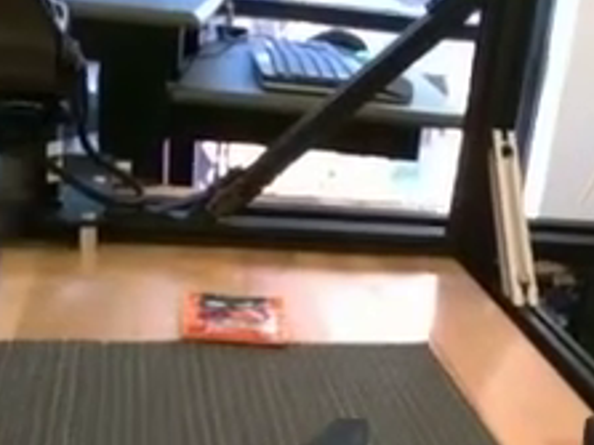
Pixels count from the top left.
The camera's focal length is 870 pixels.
(1) Please identify which of the point at <550, 393> and the point at <214, 259> is nearest the camera.
Solution: The point at <550, 393>
(2) How long would a straight line from the point at <179, 118> to the point at <400, 171> be, in centimeters? A rough figure will do.
Solution: 25 cm
(3) From where the camera stands, is the point at <331, 43> or the point at <179, 118> closer?
Solution: The point at <179, 118>
(4) How long would a straight line from the point at <504, 171> to the point at <550, 393> be, in centimeters? A rough figure will do.
Solution: 23 cm
(5) From this vantage point, how far off is the point at <504, 171>, in centimeters? A rough figure will do.
Solution: 67 cm
(6) How far back from the point at <198, 238> is the point at <400, 171> along the optical axis, in centimeters? A rough figure will do.
Solution: 32 cm
